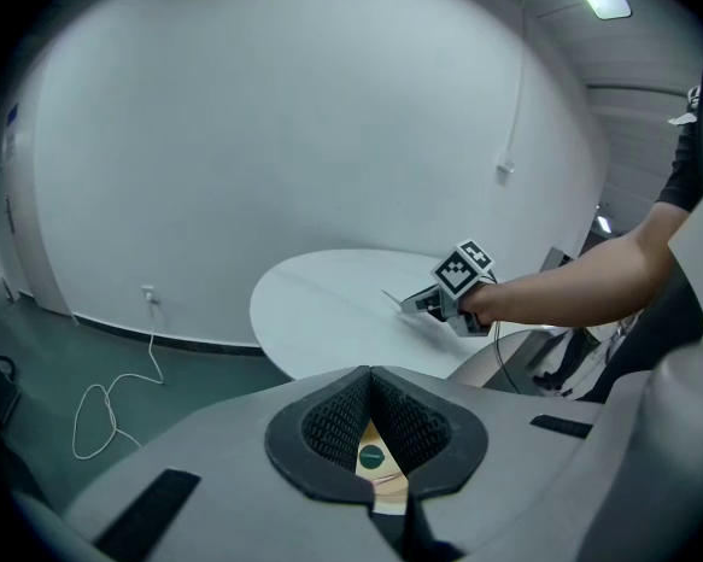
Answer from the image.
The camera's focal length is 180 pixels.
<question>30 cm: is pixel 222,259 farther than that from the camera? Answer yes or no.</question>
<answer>Yes</answer>
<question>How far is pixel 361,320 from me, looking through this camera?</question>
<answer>Around 39.3 cm.</answer>
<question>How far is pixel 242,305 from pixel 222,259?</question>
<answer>Just about 26.3 cm.</answer>
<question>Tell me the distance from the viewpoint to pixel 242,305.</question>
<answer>Approximately 87.5 cm.</answer>
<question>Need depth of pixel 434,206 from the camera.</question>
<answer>I'd say 76.4 cm.</answer>
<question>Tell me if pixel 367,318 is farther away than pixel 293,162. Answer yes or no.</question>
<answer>No</answer>
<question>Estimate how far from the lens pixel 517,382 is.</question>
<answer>About 112.2 cm from the camera.</answer>
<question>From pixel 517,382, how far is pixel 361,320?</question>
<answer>Somewhere around 180.7 cm.</answer>
